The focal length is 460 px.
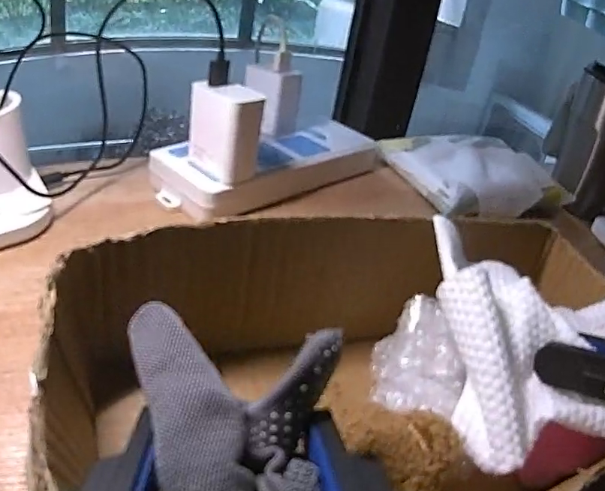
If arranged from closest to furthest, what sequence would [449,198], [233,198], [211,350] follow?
[211,350] → [233,198] → [449,198]

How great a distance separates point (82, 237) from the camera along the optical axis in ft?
0.850

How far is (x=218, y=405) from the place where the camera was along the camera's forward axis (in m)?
0.099

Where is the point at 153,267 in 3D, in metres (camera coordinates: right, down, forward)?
(-0.056, 0.008, 0.167)

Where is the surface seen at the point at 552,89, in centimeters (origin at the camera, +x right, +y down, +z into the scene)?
(117.1, -74.5, 182.0)

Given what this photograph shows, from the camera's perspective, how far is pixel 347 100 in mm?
532

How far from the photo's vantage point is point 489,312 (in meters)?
0.164

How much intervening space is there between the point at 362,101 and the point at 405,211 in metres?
0.201

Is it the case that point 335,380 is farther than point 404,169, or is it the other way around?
point 404,169

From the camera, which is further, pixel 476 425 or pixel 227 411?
pixel 476 425

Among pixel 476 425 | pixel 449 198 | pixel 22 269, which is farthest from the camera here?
pixel 449 198

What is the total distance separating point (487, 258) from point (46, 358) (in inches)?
8.40

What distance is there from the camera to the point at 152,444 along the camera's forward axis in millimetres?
93

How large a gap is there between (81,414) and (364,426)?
98 millimetres

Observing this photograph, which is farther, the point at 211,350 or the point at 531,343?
the point at 211,350

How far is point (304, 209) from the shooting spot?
13.16 inches

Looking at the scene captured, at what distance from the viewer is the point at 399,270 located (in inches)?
8.49

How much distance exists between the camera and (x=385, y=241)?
0.204 metres

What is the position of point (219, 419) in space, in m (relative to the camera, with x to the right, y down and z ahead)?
(-0.018, 0.039, 0.097)

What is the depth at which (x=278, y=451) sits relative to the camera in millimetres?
99

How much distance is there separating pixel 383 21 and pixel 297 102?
7.21 inches

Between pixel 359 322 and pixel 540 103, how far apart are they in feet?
6.808

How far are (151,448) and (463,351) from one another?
116 mm
